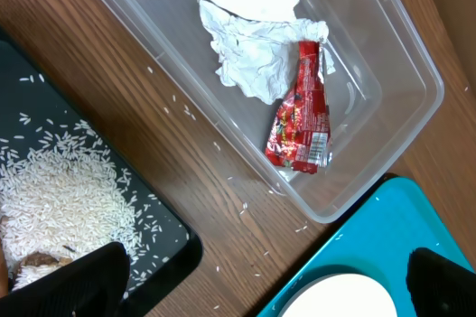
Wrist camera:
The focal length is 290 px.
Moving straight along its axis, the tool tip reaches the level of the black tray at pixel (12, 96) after 7 inches.
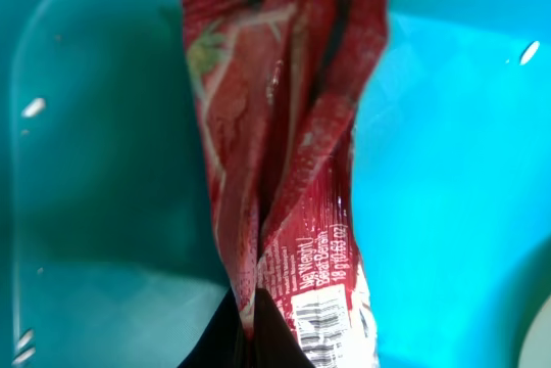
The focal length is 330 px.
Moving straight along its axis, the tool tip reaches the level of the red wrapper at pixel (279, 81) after 1 inch.
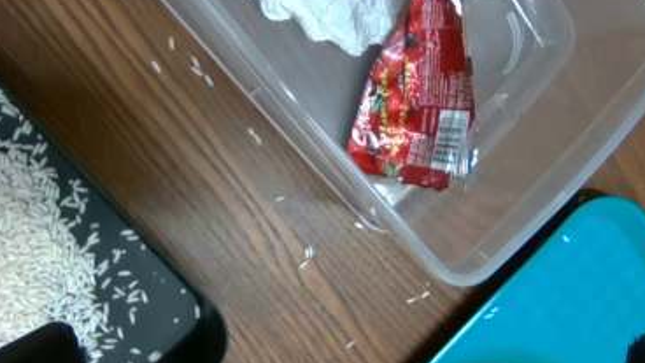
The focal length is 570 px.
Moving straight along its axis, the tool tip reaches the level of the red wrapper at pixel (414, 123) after 9 inches.
